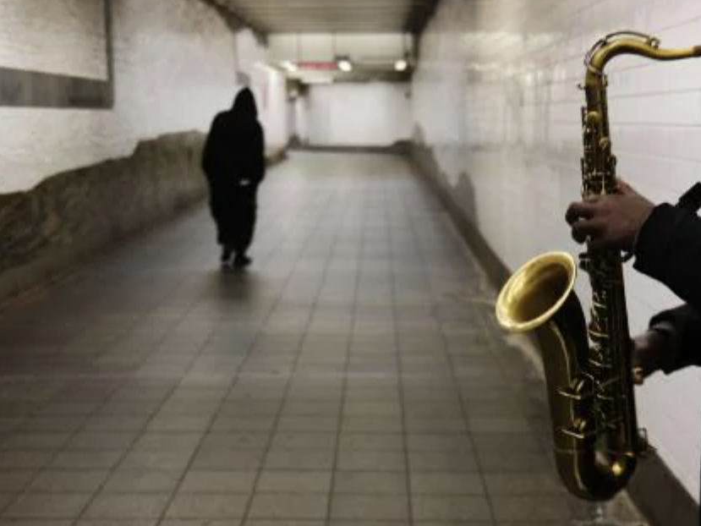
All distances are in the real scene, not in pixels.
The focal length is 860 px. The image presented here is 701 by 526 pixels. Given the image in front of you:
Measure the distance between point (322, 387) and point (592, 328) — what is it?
3182 millimetres

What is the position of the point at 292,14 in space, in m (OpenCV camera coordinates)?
(-1.12, -4.77, 16.58)

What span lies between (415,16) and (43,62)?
10.0 meters

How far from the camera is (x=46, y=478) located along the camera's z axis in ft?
12.4

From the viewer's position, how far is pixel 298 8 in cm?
1538

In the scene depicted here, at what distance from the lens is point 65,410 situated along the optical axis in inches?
181

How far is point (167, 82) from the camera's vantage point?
1190cm

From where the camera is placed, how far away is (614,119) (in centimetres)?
385

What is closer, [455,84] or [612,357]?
[612,357]

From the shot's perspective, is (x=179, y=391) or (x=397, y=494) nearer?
(x=397, y=494)

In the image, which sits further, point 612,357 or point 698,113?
point 698,113

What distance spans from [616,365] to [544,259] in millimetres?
305

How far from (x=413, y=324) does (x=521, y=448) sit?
237 cm

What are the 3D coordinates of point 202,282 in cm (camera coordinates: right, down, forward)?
(-132, 18, 782)

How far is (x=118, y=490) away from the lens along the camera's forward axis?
366 centimetres

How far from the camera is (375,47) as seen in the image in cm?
2175

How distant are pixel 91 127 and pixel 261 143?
5.74ft

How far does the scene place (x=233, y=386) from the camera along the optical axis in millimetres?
4974

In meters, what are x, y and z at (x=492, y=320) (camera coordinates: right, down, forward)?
(1.08, 0.43, 6.52)

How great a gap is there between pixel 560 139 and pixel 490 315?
2012mm

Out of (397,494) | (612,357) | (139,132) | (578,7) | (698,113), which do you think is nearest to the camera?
(612,357)

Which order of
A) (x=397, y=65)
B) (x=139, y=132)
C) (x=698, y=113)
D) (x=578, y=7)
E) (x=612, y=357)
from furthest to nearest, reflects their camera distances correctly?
(x=397, y=65), (x=139, y=132), (x=578, y=7), (x=698, y=113), (x=612, y=357)

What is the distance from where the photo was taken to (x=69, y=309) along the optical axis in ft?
22.4
